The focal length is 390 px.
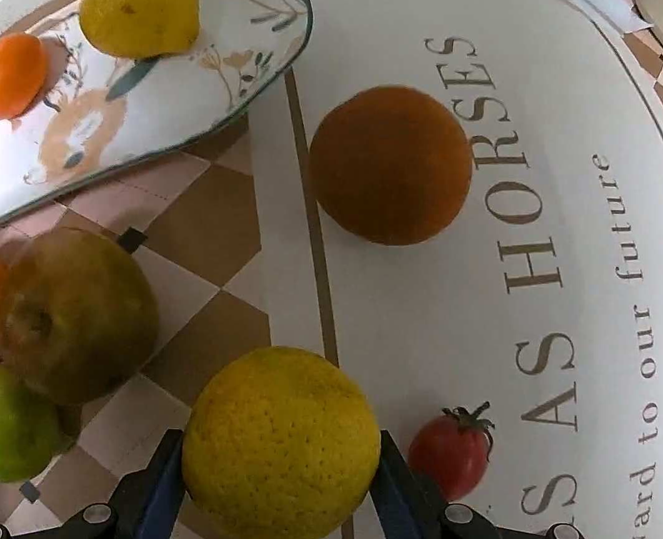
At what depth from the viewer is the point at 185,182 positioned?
16.3 cm

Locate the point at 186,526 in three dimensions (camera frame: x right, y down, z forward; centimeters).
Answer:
(-5.8, 10.5, 12.5)

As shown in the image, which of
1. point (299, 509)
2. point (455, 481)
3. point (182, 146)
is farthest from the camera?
point (182, 146)

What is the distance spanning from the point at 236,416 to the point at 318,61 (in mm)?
170

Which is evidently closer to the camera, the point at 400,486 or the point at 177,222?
the point at 400,486

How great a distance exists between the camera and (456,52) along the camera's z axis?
0.176 m

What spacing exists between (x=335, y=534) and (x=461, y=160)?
14.1 centimetres

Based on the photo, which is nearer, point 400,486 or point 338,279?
point 400,486

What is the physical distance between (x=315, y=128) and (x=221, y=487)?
146mm

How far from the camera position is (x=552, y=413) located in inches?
5.16

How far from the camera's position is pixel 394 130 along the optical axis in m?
0.110

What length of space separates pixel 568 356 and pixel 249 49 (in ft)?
0.660

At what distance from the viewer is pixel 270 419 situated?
8.2 cm

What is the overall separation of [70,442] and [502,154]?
239 millimetres

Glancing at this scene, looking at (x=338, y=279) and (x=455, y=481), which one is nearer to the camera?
(x=455, y=481)

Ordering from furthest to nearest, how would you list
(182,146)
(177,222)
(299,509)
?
(177,222) > (182,146) > (299,509)

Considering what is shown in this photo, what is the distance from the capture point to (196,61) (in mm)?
174

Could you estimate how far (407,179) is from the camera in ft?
0.362

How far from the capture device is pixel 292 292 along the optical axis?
148 mm

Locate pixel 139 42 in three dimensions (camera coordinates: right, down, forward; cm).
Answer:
(-8.7, -11.8, 15.0)

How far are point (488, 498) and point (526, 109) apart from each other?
178 millimetres

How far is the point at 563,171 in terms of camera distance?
0.157 meters

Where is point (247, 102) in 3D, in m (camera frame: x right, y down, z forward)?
(-0.030, -0.066, 0.138)
